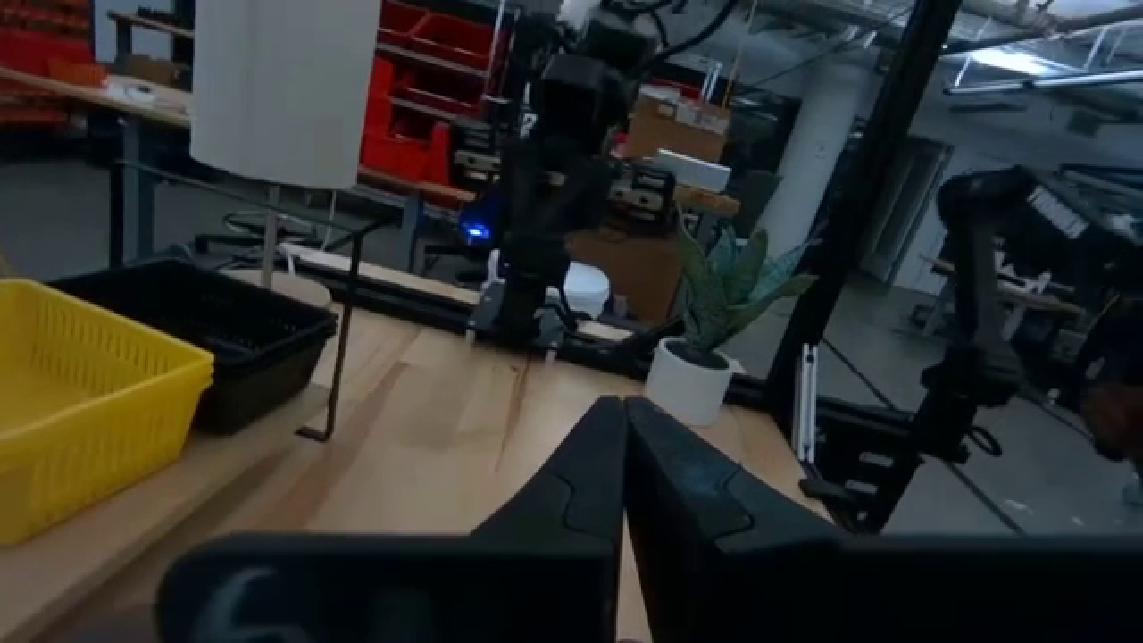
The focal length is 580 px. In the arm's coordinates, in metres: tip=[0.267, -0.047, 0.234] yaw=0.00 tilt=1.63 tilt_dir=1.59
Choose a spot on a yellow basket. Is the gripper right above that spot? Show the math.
Yellow basket: at (68, 356)
Going straight down, the gripper lands: below the picture
Error right in the picture ≈ -0.292 m
Error up in the picture ≈ 0.230 m
Picture right, in the arm's axes = (cos(yaw), sin(yaw)) = (cos(0.00), sin(0.00)) = (1.000, 0.000)
Picture up, in the arm's axes = (-sin(yaw), cos(yaw)) = (0.000, 1.000)
Move = error right × picture right + error up × picture up = -0.292 × (1.000, 0.000) + 0.230 × (0.000, 1.000) = (-0.292, 0.230) m
Target = tip + move = (0.267, -0.047) + (-0.292, 0.230) = (-0.025, 0.183) m
Length of the move = √((-0.292)² + 0.230²) = 0.372 m
Lined up (within 0.02 m)? 0.372 ≥ 0.02, so no
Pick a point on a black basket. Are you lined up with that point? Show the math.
Black basket: at (252, 318)
Going straight down, the gripper lands: below the picture
Error right in the picture ≈ -0.235 m
Error up in the picture ≈ 0.333 m
Picture right, in the arm's axes = (cos(yaw), sin(yaw)) = (cos(0.00), sin(0.00)) = (1.000, 0.000)
Picture up, in the arm's axes = (-sin(yaw), cos(yaw)) = (0.000, 1.000)
Move = error right × picture right + error up × picture up = -0.235 × (1.000, 0.000) + 0.333 × (0.000, 1.000) = (-0.235, 0.333) m
Target = tip + move = (0.267, -0.047) + (-0.235, 0.333) = (0.032, 0.286) m
Length of the move = √((-0.235)² + 0.333²) = 0.408 m
Lined up (within 0.02 m)? 0.408 ≥ 0.02, so no
